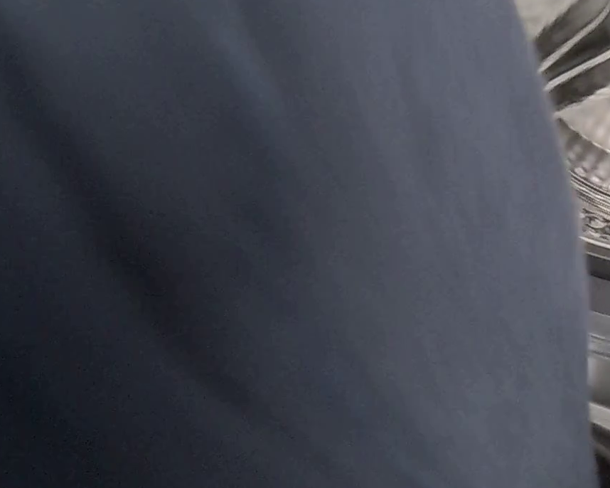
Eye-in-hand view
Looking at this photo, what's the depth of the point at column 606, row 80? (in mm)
299mm
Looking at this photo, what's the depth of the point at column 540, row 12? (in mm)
319mm
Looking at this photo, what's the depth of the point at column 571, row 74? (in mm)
328mm
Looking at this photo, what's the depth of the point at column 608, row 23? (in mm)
256mm
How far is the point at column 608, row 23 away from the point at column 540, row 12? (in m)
0.084m
